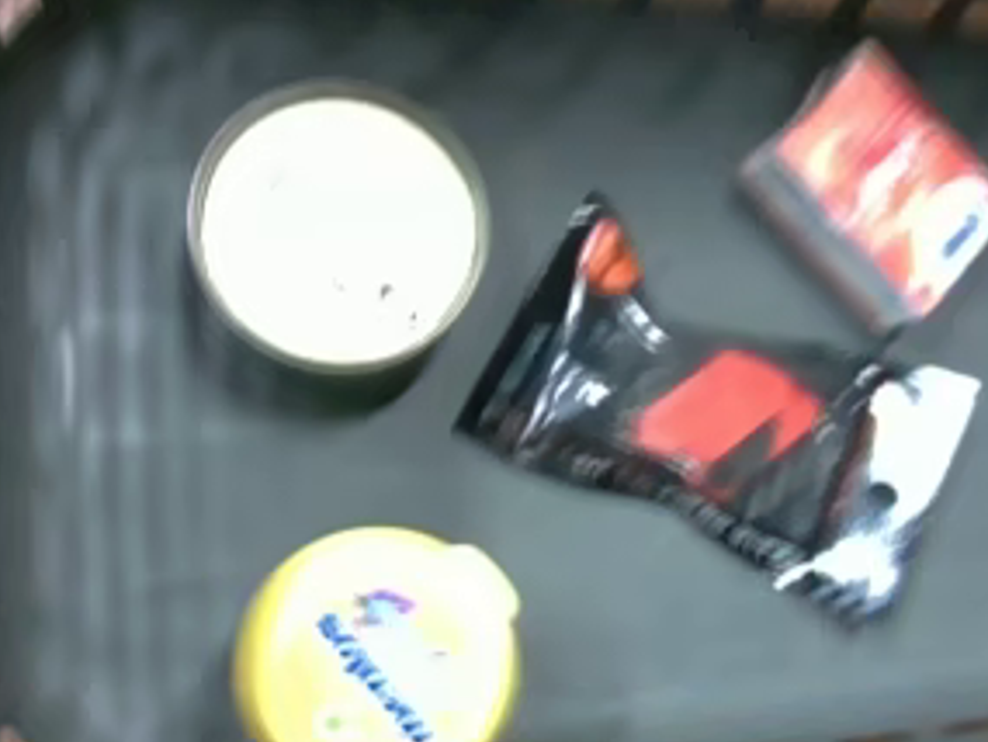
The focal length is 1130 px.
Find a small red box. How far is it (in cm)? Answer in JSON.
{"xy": [878, 195], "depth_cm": 35.0}
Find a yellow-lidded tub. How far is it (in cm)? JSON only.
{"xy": [379, 667], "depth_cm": 22.4}
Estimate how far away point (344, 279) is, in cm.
29.9
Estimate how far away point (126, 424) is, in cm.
30.2
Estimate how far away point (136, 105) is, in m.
0.314
